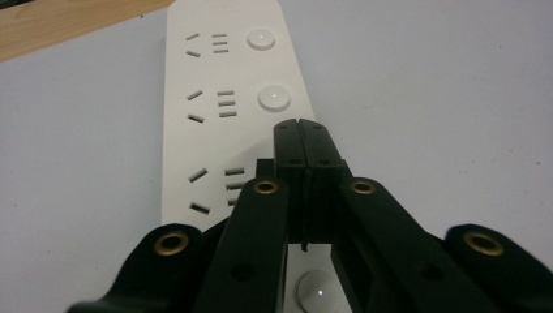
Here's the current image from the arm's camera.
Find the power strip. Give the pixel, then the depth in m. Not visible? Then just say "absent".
x=196, y=131, 0.121 m
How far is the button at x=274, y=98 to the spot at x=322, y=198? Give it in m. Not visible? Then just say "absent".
0.063 m
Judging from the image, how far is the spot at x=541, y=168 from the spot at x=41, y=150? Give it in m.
0.277 m
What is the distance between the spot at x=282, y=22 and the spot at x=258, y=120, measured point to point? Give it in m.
0.073 m
